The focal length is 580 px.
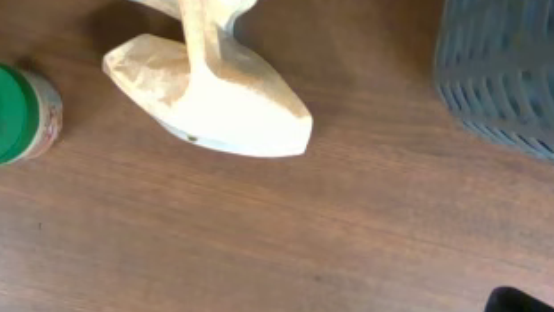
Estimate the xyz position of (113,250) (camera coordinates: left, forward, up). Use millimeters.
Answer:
(122, 422, -71)

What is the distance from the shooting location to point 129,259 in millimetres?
423

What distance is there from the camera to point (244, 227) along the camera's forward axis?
429 millimetres

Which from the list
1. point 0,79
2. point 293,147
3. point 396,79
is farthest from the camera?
point 396,79

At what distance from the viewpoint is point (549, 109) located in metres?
0.228

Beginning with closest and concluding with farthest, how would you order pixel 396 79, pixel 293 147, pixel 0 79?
pixel 0 79, pixel 293 147, pixel 396 79

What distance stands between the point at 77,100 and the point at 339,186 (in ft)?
0.664

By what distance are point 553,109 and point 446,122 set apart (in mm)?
210

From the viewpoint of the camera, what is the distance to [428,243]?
440 millimetres

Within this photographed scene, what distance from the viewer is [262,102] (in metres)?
0.367

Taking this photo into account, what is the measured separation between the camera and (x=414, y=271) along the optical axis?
17.32 inches

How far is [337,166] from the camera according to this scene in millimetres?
432

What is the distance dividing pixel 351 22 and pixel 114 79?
17.5 cm

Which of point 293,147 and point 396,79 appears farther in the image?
point 396,79

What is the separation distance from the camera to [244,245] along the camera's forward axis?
430mm

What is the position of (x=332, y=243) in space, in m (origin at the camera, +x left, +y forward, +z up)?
(-0.038, 0.434, -0.063)

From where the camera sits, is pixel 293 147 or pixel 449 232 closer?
pixel 293 147

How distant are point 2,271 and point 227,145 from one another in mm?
199

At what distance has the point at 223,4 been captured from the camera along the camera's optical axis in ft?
1.208

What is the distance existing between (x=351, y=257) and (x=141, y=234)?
0.154 m

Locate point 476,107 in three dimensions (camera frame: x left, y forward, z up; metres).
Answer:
(-0.107, 0.336, 0.027)

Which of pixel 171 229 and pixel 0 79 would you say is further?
pixel 171 229

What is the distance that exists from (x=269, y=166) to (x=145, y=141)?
9.3 cm
